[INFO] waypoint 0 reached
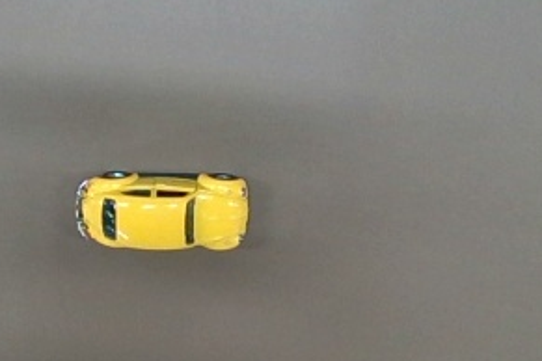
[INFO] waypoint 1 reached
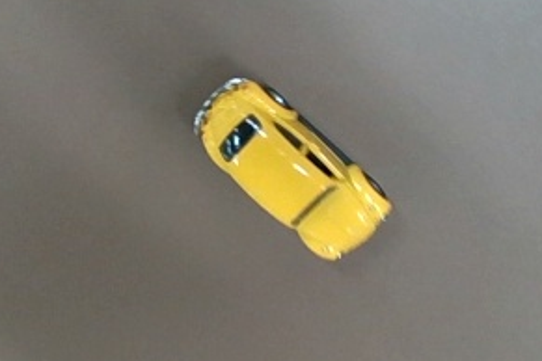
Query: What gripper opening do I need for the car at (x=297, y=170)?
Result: ~46 mm.
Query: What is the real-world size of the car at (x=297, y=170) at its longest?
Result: ~107 mm.
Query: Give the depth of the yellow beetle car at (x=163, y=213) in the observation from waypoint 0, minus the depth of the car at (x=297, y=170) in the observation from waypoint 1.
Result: 89 mm.
